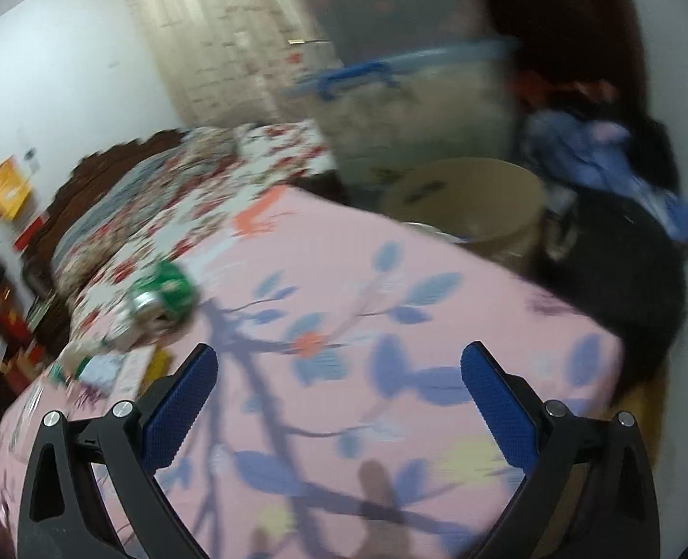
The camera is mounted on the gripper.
Query: please estimate depth for the surface at (130, 157)
[centimetres]
Result: Approximately 175.3 cm.
Query: Compare the depth of the surface at (447, 244) and the surface at (329, 229). Which is farther?
Result: My answer is the surface at (329, 229).
Query: How long would a straight line from the surface at (130, 157) to the surface at (447, 244) be (centimetres)?
Result: Roughly 251.0 cm in a straight line.
Query: What is the distance between the camera and the surface at (436, 206) (centimetres)?
Result: Maybe 44.5 cm.
Query: how far away is the surface at (255, 447) from the camera in this shot
[centimetres]
Result: The camera is 17.3 cm from the surface at (255, 447).
Query: Find the depth of the surface at (248, 179). [centimetres]
Result: Approximately 101.7 cm.
Query: What distance separates the surface at (141, 141) from the surface at (436, 206) (centimetres)?
Result: About 247.9 cm.
Query: What's the length of the vector from the surface at (329, 229) to the surface at (255, 447) (centimetres)?
Result: They're about 25.9 cm apart.
